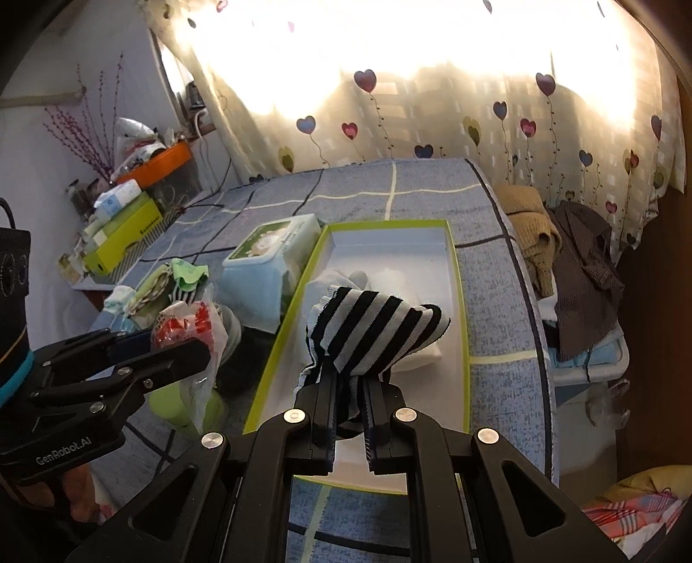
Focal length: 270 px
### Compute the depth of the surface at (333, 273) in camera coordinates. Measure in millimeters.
237 millimeters

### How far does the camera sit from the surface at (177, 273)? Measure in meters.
0.34 meters

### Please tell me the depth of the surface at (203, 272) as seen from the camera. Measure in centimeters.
37 centimeters

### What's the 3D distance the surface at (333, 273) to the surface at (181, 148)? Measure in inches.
33 inches

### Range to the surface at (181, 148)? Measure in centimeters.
66 centimeters

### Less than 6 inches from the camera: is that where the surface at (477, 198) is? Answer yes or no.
No

